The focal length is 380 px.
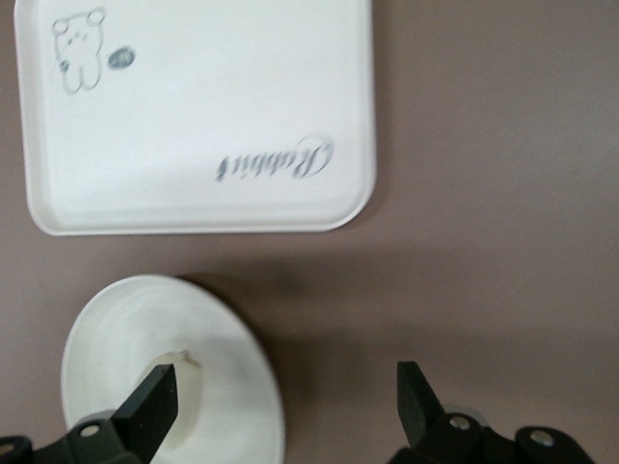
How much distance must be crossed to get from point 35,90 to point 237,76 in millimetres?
203

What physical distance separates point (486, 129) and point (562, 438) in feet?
0.554

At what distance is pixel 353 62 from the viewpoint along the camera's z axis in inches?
9.17

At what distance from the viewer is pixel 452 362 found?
0.229 meters

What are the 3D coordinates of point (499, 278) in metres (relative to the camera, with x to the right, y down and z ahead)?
(0.109, 0.026, 0.217)

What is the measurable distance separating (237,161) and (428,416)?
0.672 feet

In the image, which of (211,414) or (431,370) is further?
(211,414)

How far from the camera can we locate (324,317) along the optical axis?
0.254m

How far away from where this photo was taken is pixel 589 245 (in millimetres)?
201

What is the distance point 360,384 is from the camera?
249 millimetres

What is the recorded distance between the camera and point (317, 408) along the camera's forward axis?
26.1 cm

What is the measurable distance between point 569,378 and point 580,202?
9.9 centimetres

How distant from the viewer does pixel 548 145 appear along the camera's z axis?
0.204 m

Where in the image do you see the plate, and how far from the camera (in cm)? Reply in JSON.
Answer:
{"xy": [121, 338], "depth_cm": 30.9}

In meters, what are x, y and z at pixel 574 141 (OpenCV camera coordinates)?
(0.142, -0.050, 0.200)

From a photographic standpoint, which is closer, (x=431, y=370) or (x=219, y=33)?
(x=431, y=370)

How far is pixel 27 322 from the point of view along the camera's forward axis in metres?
0.356

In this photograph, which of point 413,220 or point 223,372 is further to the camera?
point 223,372
